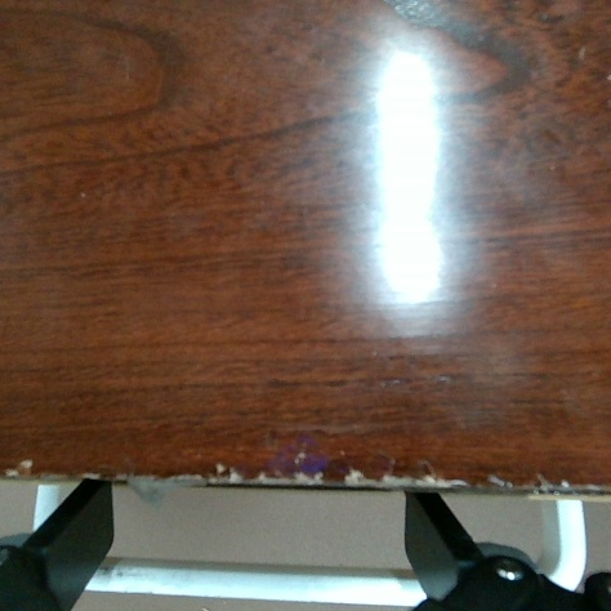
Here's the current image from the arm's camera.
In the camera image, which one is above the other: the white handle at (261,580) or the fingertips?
The fingertips.

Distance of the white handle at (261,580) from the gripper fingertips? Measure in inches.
Roughly 0.9 in.

